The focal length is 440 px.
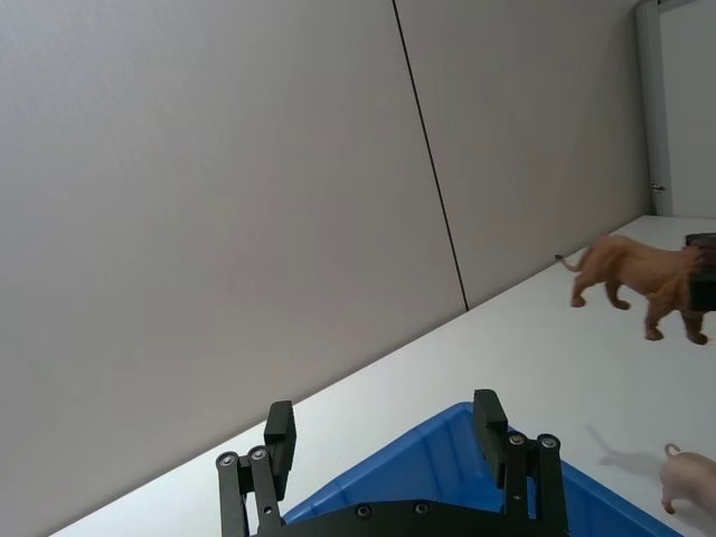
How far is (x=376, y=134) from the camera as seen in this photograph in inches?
21.57

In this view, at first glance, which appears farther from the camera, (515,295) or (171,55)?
(515,295)

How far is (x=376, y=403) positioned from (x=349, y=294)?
0.453 ft

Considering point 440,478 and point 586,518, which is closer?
point 586,518

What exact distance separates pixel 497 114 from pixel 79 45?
50.0cm

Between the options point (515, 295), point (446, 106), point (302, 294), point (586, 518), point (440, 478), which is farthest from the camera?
point (515, 295)

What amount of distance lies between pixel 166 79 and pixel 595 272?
1.390 ft

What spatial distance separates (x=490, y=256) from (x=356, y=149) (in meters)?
0.264

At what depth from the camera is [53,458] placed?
43.1 cm

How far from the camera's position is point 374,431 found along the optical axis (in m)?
0.459

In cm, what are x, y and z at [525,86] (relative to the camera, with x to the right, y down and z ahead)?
(23.7, -25.1, 62.8)

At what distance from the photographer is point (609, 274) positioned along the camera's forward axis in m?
0.274

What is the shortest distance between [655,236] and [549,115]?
0.833 ft

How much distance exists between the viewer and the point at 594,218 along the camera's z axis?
2.392ft

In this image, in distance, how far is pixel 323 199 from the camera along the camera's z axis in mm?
530

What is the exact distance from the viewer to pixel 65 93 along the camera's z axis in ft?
1.323

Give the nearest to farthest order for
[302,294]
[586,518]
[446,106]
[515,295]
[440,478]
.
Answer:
[586,518]
[440,478]
[302,294]
[446,106]
[515,295]

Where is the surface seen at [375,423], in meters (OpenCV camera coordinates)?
(0.017, 0.173, 0.470)

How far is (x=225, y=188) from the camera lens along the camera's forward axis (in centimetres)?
47.7

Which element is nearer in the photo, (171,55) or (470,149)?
(171,55)

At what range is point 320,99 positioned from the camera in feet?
1.677

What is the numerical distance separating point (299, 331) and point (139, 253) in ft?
0.657

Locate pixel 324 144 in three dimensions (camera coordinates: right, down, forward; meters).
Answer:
(-0.041, -0.138, 0.521)
